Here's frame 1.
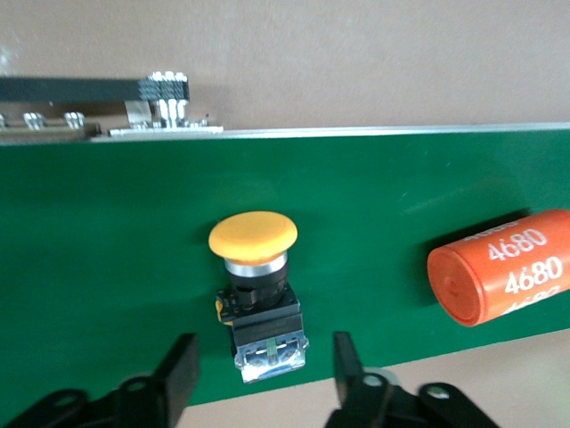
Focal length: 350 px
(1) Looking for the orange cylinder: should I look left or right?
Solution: right
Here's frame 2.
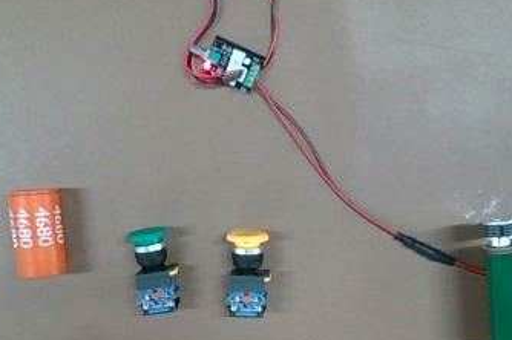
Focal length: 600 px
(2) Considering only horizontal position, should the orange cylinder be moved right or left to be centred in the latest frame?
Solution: right
